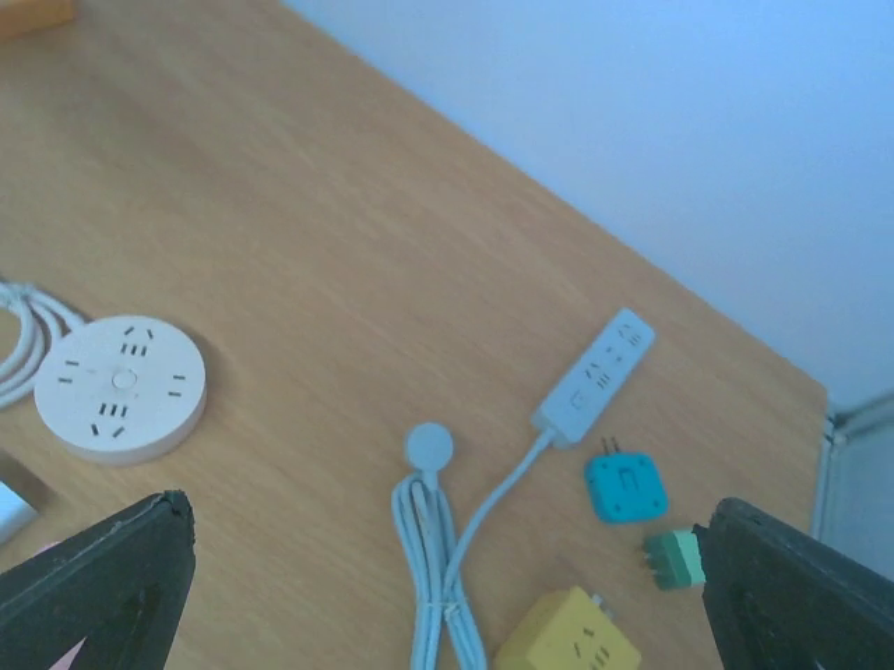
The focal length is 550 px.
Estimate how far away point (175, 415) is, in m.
0.360
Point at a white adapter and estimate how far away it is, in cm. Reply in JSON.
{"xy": [119, 387], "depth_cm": 35.9}
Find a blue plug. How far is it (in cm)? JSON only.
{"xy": [629, 494], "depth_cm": 45.5}
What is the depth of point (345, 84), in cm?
64.8
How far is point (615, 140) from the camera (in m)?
0.592
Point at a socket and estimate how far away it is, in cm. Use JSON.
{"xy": [588, 387], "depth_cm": 48.7}
